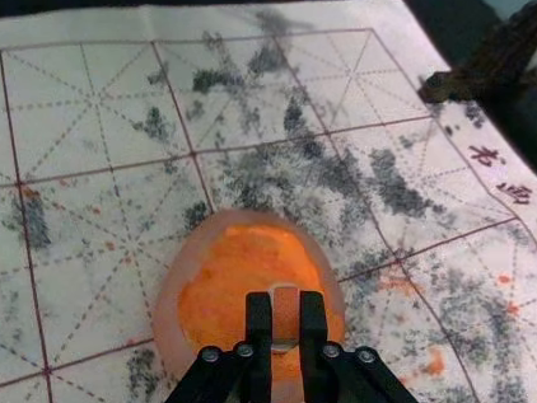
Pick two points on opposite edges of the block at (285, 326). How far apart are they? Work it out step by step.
Actual size ≈ 1.9 cm
Endpoints: (285, 286), (285, 351)
Apparent size = 351 - 286 = 65 px
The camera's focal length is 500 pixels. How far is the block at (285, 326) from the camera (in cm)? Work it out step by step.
Depth = focal length × actual size / apparent size = 500 × 1.9 / 65 = 14.6 cm
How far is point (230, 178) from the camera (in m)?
0.307
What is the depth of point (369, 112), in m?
0.374
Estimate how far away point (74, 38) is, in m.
0.341
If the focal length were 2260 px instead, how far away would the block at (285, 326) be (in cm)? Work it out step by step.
Depth = focal length × actual size / apparent size = 2260 × 1.9 / 65 = 66.1 cm
